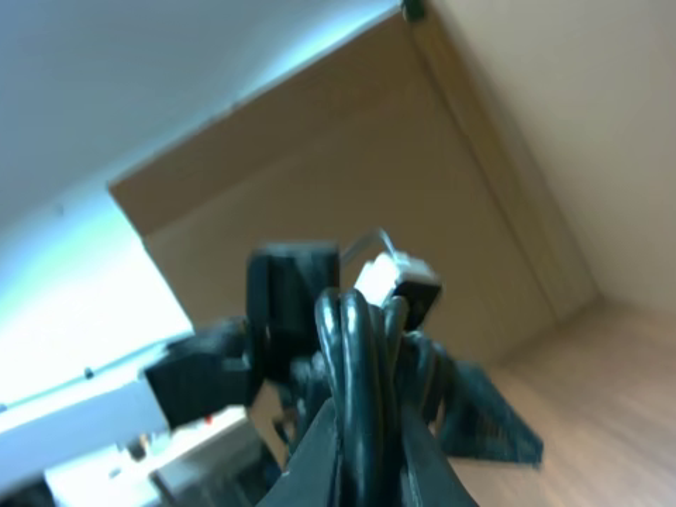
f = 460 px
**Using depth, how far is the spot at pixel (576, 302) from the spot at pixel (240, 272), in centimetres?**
72.7 cm.

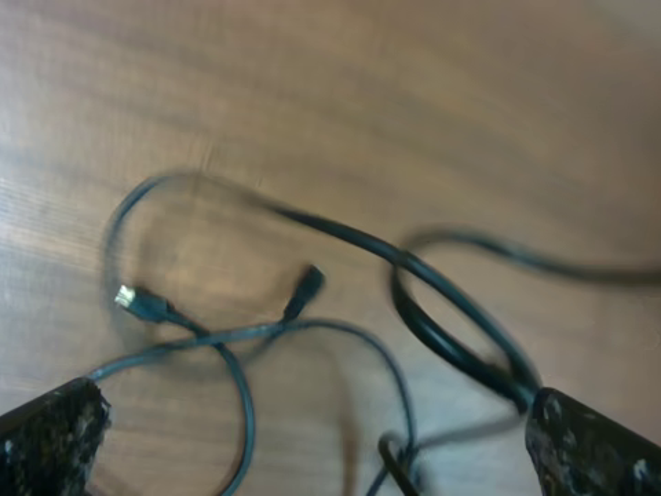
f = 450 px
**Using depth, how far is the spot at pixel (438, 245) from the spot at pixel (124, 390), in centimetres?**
23.9 cm.

